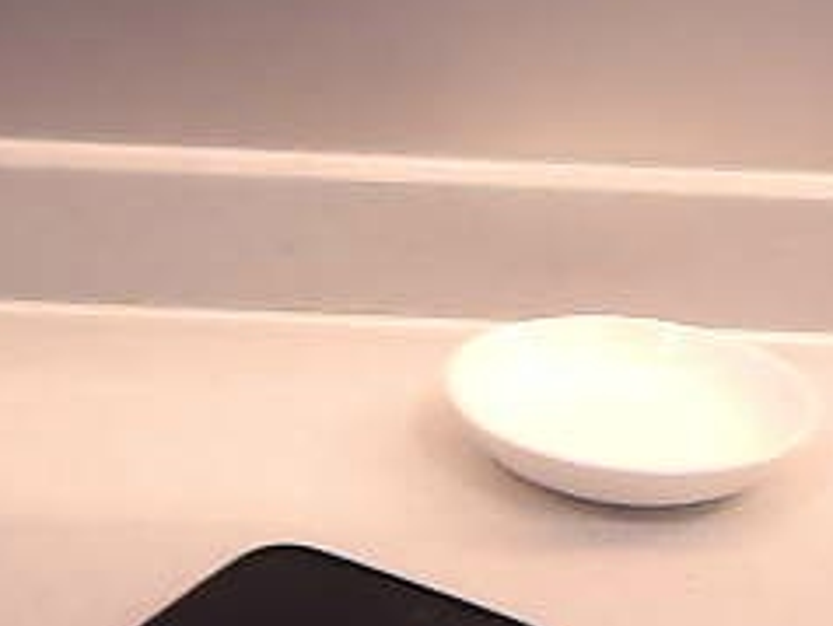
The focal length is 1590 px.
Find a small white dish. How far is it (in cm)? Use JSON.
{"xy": [642, 414], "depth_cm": 45.7}
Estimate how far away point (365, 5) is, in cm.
51.3
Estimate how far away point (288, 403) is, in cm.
47.1
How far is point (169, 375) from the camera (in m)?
0.486
